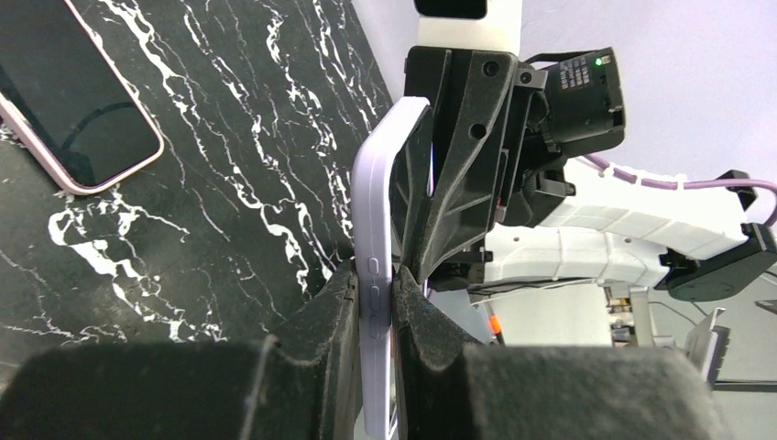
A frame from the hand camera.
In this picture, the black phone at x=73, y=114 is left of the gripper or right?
Left.
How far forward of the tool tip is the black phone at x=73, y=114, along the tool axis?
Approximately 12.7 cm.
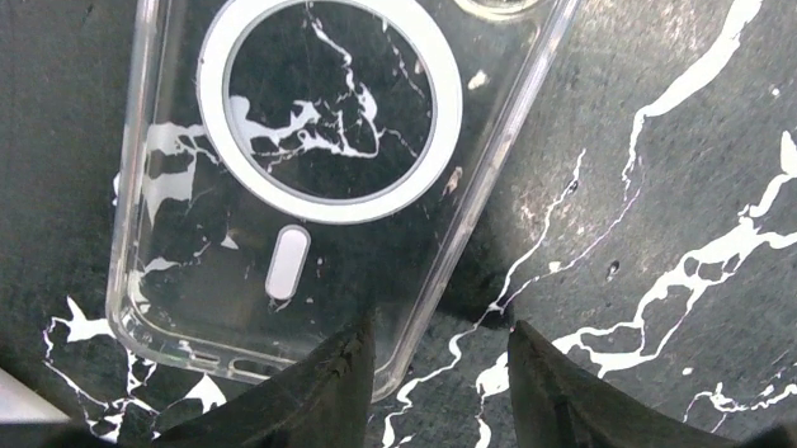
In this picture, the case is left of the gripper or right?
Left.
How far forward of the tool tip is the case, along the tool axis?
Approximately 2.0 cm.
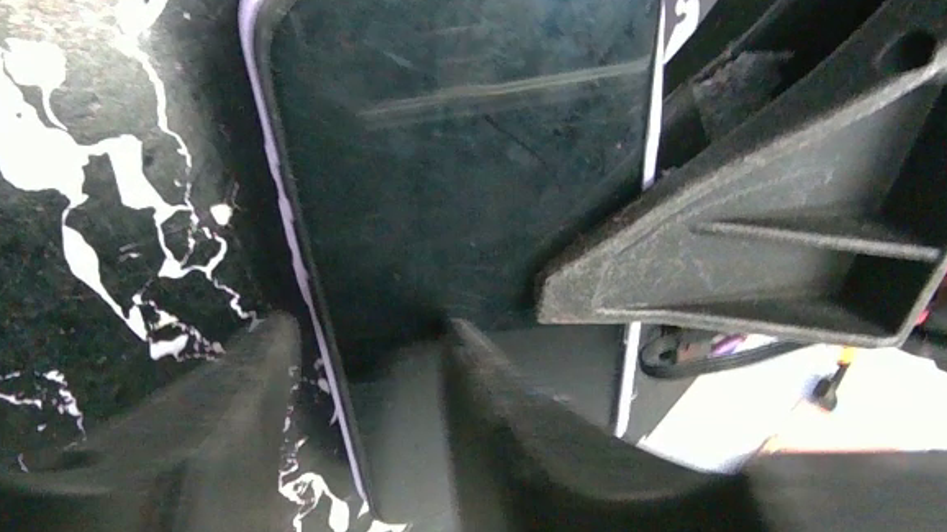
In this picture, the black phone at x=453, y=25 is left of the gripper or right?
Right.
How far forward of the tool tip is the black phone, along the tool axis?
Approximately 2.0 cm.
